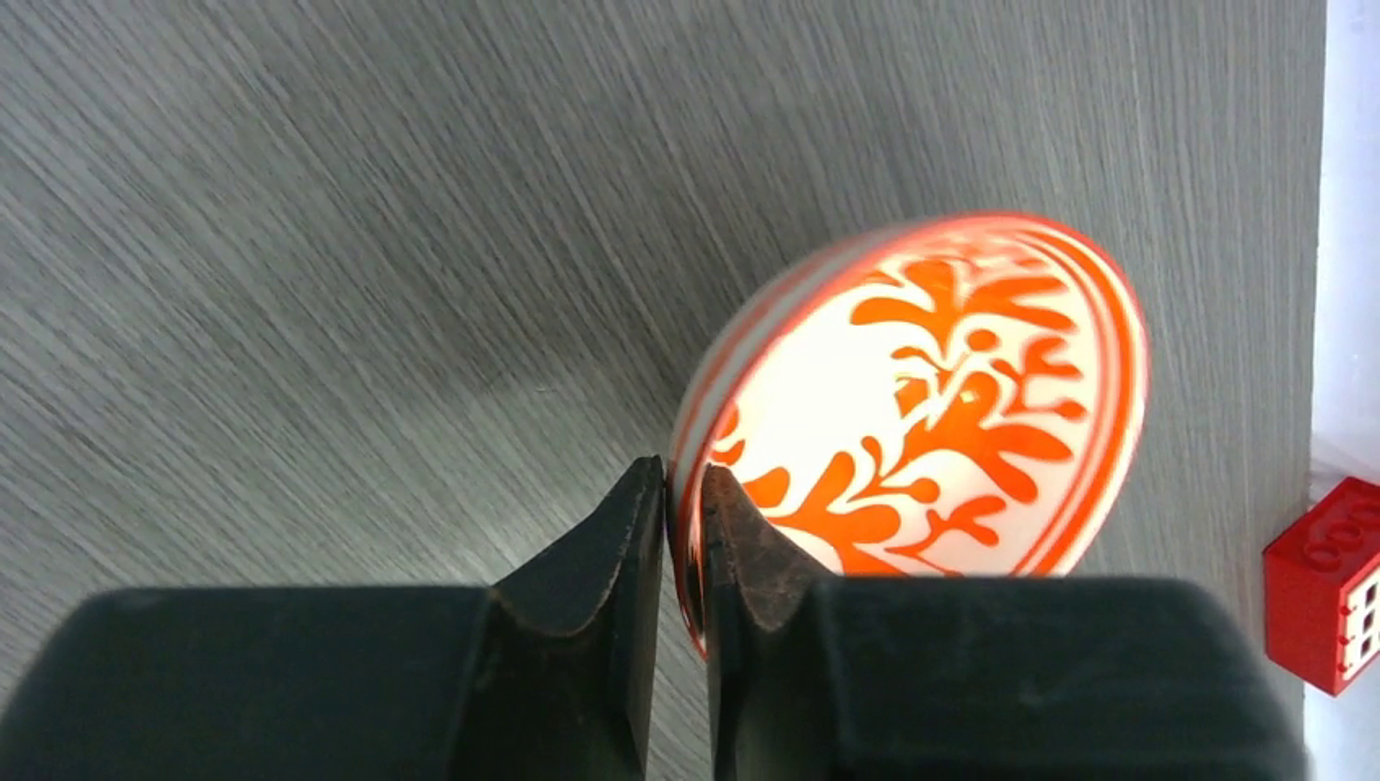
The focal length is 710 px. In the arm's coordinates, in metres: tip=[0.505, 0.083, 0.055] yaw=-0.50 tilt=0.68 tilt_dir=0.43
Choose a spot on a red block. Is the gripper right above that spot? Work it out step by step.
Red block: pixel (1325, 552)
Where the gripper would land: (621, 425)
Offset right in the picture ~ 0.347 m
Offset up in the picture ~ -0.117 m
Picture right, in the arm's axes = (cos(yaw), sin(yaw)) = (cos(-0.50), sin(-0.50)) = (0.878, -0.479)
Picture up, in the arm's axes = (-sin(yaw), cos(yaw)) = (0.479, 0.878)
Move = offset right * picture right + offset up * picture up = 0.347 * (0.878, -0.479) + (-0.117) * (0.479, 0.878) = (0.249, -0.269) m
New position = tip + move = (0.505, 0.083) + (0.249, -0.269) = (0.754, -0.186) m
Length of the move = sqrt(0.249**2 + (-0.269)**2) = 0.367 m
Lined up (within 0.02 m)? 0.367 >= 0.02, so no
